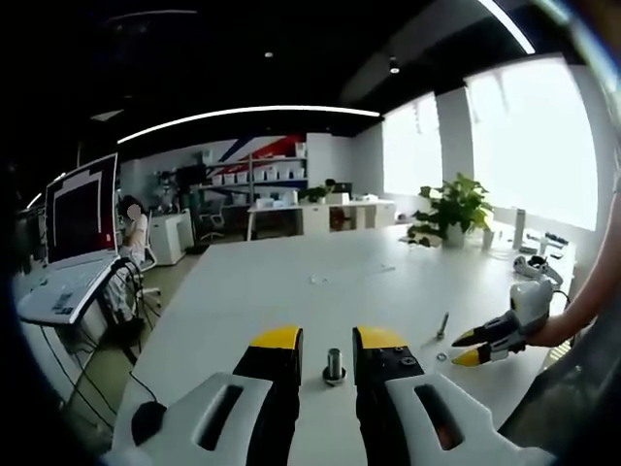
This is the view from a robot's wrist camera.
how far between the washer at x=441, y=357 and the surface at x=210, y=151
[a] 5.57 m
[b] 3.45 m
a
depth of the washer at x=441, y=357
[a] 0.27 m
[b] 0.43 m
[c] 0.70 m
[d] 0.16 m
a
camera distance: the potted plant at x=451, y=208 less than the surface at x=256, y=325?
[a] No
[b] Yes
a
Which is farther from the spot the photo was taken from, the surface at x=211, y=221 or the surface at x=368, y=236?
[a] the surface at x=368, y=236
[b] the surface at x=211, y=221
b
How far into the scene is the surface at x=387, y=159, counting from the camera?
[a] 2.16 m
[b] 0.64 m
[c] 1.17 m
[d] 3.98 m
d
